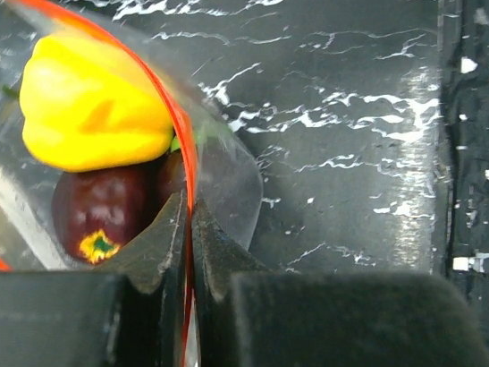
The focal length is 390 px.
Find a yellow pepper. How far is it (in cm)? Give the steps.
Position in the image: (94, 109)
Opposite edges: (90, 37), (100, 169)
Size in the image = √((100 - 90)² + (169 - 37)²) = 132 px
Actual size ≈ 7.0 cm
Depth = focal length · actual size / size in the image = 390 · 7.0 / 132 = 20.7 cm
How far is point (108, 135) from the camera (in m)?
0.209
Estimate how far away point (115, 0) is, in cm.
44.5
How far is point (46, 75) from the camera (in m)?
0.195
